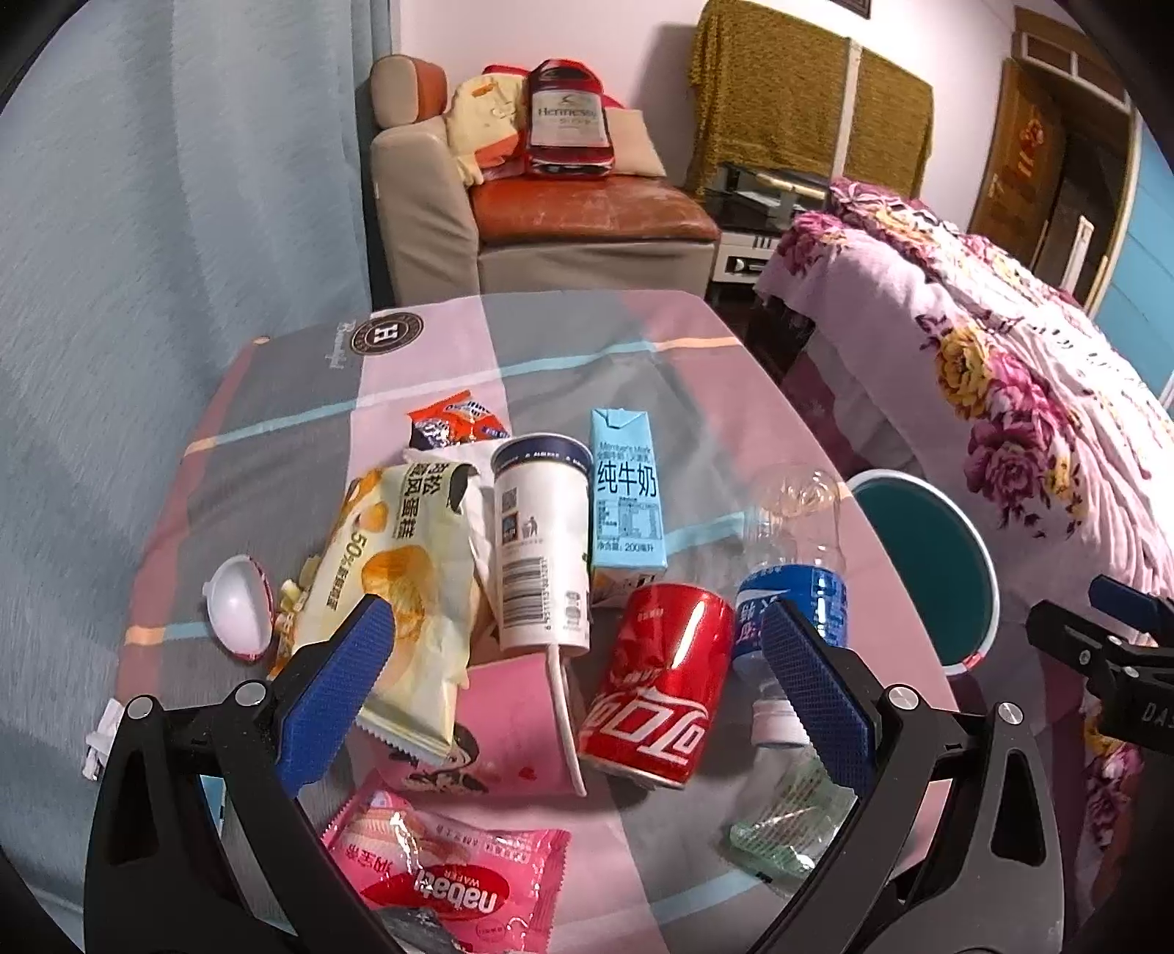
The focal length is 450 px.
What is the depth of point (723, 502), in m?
0.305
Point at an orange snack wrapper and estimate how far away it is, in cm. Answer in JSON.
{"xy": [456, 426], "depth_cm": 27.9}
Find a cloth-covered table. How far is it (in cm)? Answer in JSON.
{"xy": [624, 346], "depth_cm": 42.4}
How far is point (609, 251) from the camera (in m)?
1.040
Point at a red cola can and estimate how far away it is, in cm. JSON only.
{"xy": [657, 690], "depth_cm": 17.0}
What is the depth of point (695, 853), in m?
0.161
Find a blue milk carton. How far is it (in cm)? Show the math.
Location: (626, 500)
Edge pixels: (592, 507), (661, 507)
Size in the image = 661 − 592 = 69 px
True size ≈ 3.8 cm
Depth = focal length × true size ÷ size in the image = 450 × 3.8 ÷ 69 = 24.8 cm
